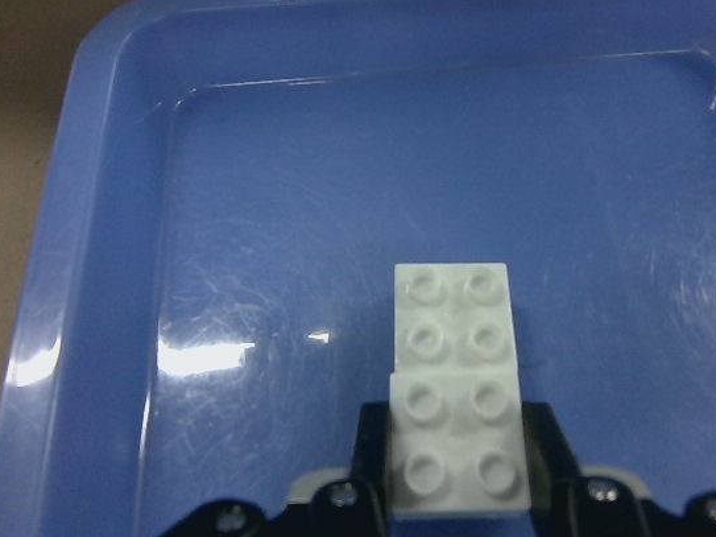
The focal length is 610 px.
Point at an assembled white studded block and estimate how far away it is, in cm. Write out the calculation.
Location: (451, 326)
Edges: (451, 265), (461, 512)
Size in the image = √((461 − 451)² + (512 − 265)²) = 247 px
Actual size ≈ 6.4 cm
Depth = focal length × actual size ÷ size in the image = 610 × 6.4 ÷ 247 = 15.8 cm
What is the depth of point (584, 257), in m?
0.198
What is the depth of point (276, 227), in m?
0.202
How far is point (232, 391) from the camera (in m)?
0.173
